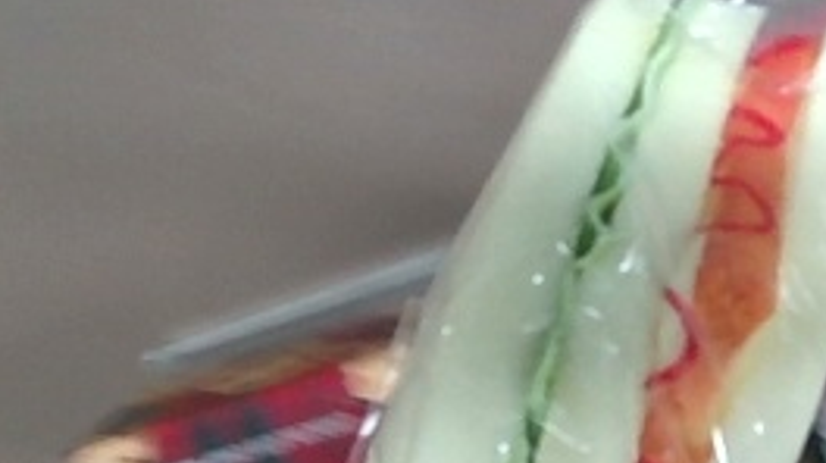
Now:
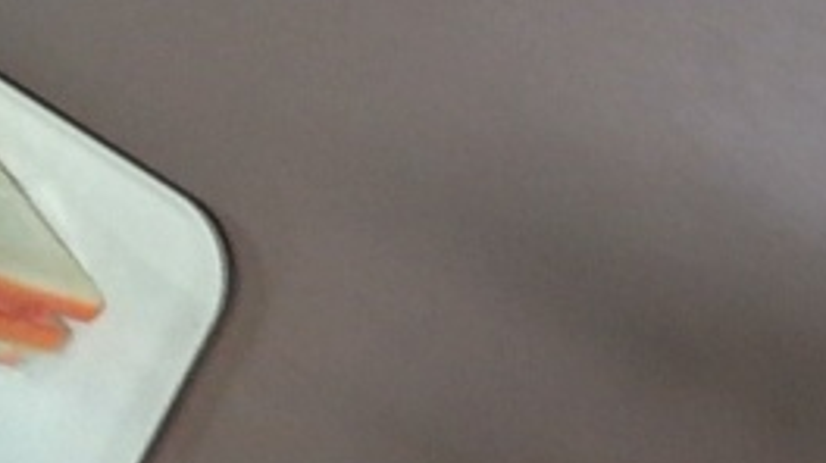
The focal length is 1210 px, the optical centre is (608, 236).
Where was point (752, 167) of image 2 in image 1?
out of view
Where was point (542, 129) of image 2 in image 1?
out of view
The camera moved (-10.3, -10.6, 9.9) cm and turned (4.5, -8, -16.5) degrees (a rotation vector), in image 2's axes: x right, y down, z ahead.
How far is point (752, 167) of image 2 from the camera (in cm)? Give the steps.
In image 1: out of view, so can't triangulate
Depth: about 41.8 cm
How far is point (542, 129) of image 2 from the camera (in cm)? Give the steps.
In image 1: out of view, so can't triangulate
Depth: about 43.0 cm
